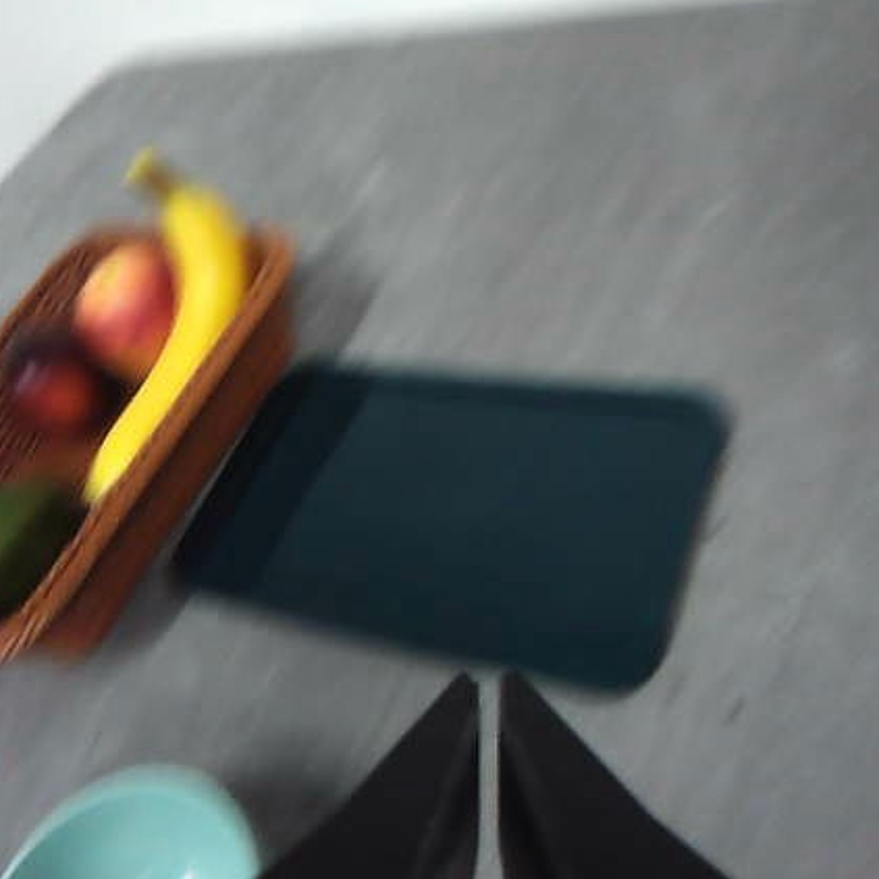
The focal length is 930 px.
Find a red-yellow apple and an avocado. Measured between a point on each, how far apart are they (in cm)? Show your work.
Red-yellow apple: pixel (127, 296), depth ≈ 57.4 cm
Avocado: pixel (13, 533), depth ≈ 48.5 cm
Difference in the image plane ≈ 14.2 cm
Depth difference = 57.4 - 48.5 = 8.9 cm
Total distance = √(difference in the image plane² + depth difference²) = √(14.2² + 8.9²) = 16.8 cm
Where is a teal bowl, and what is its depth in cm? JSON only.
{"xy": [131, 865], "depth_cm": 39.0}
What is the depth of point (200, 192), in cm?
73.5
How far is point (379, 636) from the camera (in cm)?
43.0
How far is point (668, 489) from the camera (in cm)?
42.6
